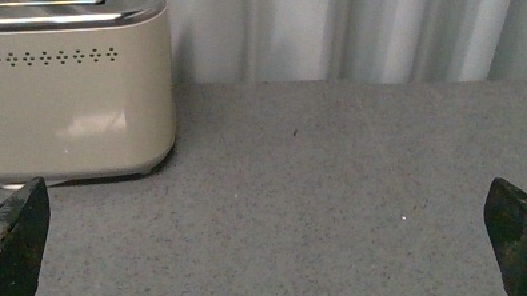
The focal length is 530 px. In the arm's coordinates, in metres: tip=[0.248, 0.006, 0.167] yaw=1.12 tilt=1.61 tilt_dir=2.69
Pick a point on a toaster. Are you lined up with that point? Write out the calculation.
Toaster: pixel (27, 63)
Going straight down, the gripper lands: below the picture
Offset right in the picture ~ -0.164 m
Offset up in the picture ~ 0.307 m
Picture right, in the arm's axes = (cos(yaw), sin(yaw)) = (cos(1.12), sin(1.12)) = (0.436, 0.900)
Picture up, in the arm's axes = (-sin(yaw), cos(yaw)) = (-0.900, 0.436)
Move = offset right * picture right + offset up * picture up = -0.164 * (0.436, 0.900) + 0.307 * (-0.900, 0.436) = (-0.348, -0.014) m
Goal = tip + move = (0.248, 0.006) + (-0.348, -0.014) = (-0.100, -0.008) m
Length of the move = sqrt((-0.348)**2 + (-0.014)**2) = 0.348 m
Lined up (within 0.02 m)? 0.348 >= 0.02, so no
